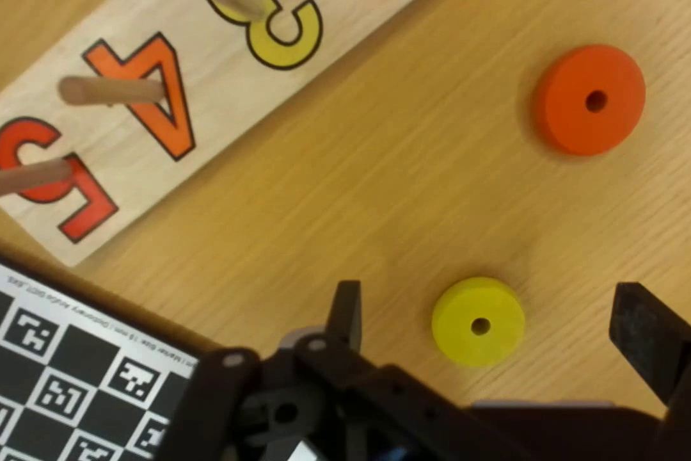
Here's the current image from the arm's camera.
<question>Is it false that the orange circle located at (590, 100) sits right of the photo's centre?
a. yes
b. no</question>
<answer>b</answer>
<question>To bring the orange circle located at (590, 100) horizontally closer to the yellow circle located at (478, 346), is moving it rightward in the image the wrong way?
a. no
b. yes</question>
<answer>b</answer>
<question>With columns numbered from the right edge, is the column shift that would bring the numbered peg board located at (206, 96) to the centre negative or positive?
a. positive
b. negative</question>
<answer>b</answer>
